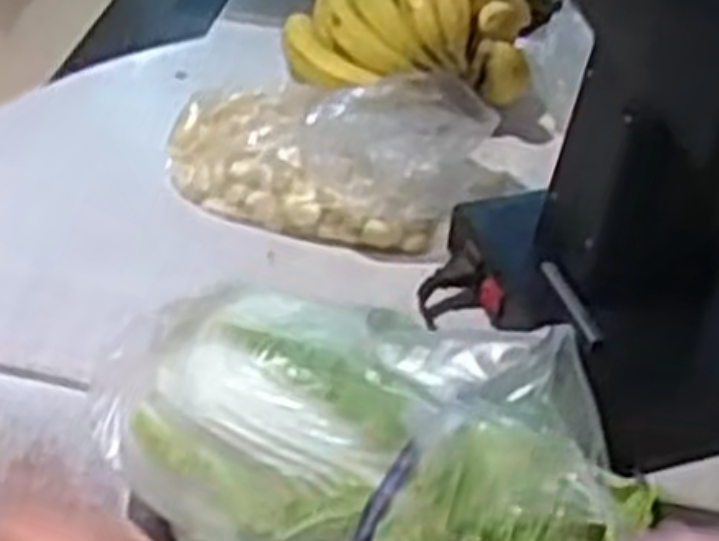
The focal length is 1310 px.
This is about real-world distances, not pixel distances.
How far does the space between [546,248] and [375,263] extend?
172 mm

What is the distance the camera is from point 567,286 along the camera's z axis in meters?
0.978

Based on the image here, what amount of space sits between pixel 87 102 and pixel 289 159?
289 mm

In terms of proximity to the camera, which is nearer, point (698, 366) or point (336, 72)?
point (698, 366)

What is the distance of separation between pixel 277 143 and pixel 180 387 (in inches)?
14.31

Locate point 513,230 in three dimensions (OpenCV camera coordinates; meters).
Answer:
(0.126, -0.033, 1.076)

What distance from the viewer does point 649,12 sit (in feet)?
2.757

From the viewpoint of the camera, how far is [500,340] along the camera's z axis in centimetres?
78.5

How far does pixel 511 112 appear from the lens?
1213 mm

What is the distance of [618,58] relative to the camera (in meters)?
0.876

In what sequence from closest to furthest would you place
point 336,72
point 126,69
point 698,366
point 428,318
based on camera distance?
point 698,366 → point 428,318 → point 336,72 → point 126,69

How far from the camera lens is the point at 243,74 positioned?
53.71 inches

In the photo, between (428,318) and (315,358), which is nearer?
(315,358)

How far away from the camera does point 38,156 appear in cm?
128.6

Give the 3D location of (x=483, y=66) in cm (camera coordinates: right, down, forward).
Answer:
(11.2, -18.3, 117.4)

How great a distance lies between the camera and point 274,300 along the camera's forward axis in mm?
813

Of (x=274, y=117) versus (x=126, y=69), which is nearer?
(x=274, y=117)

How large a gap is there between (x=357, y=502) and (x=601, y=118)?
0.335m

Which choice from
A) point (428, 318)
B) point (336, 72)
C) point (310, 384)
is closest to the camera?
point (310, 384)

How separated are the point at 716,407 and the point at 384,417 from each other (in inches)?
12.49

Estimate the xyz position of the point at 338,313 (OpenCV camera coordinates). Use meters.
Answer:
(-0.013, 0.027, 0.827)

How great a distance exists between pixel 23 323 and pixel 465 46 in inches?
18.10

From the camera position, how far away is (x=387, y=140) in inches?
44.78
